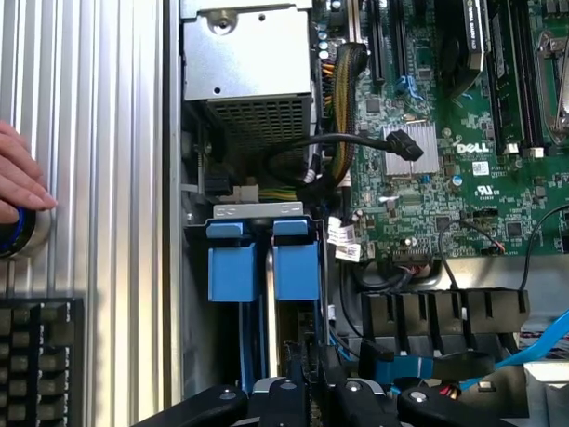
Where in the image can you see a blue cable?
[543,340]

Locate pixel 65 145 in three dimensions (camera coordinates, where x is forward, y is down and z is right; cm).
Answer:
(36.4, -6.8, -22.0)

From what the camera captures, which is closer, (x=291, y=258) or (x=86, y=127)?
(x=291, y=258)

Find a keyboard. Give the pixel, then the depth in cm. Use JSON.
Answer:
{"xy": [28, 361], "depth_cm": 30.2}

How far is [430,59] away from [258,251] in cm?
25.6

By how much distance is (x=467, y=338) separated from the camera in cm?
22.9

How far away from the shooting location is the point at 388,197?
316 millimetres

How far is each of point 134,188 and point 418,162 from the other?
10.39 inches

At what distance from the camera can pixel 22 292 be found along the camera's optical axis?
0.346 m

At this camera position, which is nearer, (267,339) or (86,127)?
(267,339)

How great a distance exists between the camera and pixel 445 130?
0.320 m

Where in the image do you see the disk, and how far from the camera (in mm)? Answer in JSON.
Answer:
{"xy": [294, 270], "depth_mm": 177}

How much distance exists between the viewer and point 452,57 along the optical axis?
0.281 metres

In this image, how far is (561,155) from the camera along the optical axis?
31.3 cm

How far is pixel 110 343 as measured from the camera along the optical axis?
13.26 inches

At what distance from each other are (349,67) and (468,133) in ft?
0.464

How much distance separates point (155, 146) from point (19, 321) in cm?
19.4

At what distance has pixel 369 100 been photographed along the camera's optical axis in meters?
0.326

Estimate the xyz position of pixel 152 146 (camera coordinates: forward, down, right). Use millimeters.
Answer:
(359, -66, -130)

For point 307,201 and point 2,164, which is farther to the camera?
point 2,164
